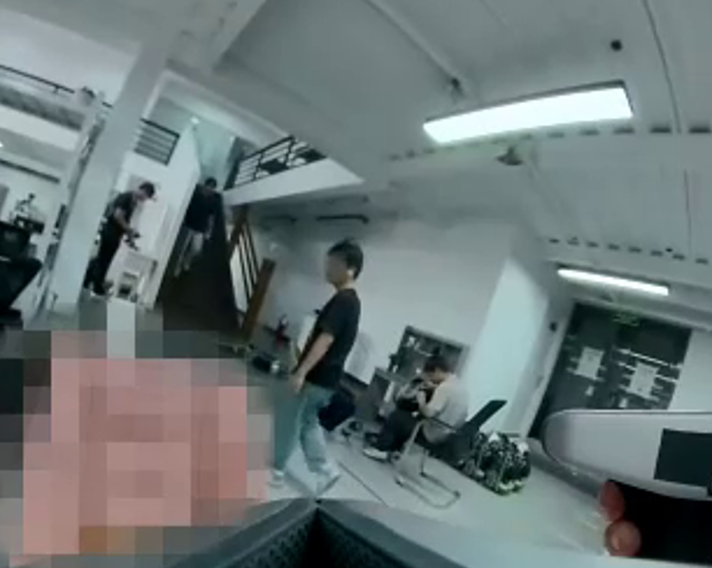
(1) How far away does pixel [457, 287] sit from the point where this was shot?
Solution: About 4.07 m.
(2) Tell me the distance between the camera and pixel [494, 143].
Solution: About 2.73 m.
(3) need distance pixel [22, 94] to pixel [440, 345]
Solution: About 4.27 m.
(4) Does pixel [440, 345] sit beyond the 5 m mark from the camera?
Solution: No.
(5) At what distance from the camera does pixel [22, 94] appear?
Solution: About 1.46 m.
(6) Is it the case that pixel [447, 334] is closer to the camera than pixel [19, 313]?
Solution: No.
